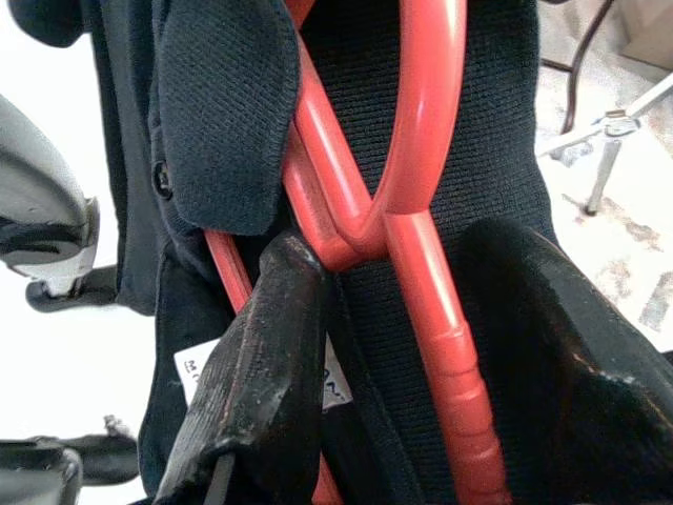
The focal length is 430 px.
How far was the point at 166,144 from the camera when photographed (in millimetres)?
95

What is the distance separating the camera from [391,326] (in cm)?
10.0

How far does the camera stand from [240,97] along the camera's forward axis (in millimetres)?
82

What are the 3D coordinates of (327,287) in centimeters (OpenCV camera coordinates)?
(-0.2, 0.8, 7.9)

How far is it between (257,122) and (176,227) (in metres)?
0.045

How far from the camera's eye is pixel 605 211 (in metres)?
1.046

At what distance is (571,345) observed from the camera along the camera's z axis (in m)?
0.060

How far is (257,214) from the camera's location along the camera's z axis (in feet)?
0.296

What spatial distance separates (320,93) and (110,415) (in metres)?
0.736

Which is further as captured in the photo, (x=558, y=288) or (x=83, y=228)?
(x=83, y=228)

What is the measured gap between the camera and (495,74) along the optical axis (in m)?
0.097

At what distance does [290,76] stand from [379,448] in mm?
85

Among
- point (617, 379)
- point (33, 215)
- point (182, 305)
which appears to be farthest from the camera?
point (33, 215)

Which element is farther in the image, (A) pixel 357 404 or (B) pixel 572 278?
(A) pixel 357 404

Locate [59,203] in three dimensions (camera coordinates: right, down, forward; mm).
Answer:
(-215, -31, 321)

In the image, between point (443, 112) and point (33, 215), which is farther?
point (33, 215)

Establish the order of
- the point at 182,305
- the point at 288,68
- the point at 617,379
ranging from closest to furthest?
the point at 617,379, the point at 288,68, the point at 182,305

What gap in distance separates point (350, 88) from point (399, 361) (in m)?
0.064

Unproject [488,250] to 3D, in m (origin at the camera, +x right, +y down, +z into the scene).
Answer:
(0.030, 0.001, 0.086)

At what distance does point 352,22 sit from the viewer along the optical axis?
0.093m

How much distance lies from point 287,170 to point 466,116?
0.045m

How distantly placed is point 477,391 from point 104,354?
758mm

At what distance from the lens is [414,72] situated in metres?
0.060
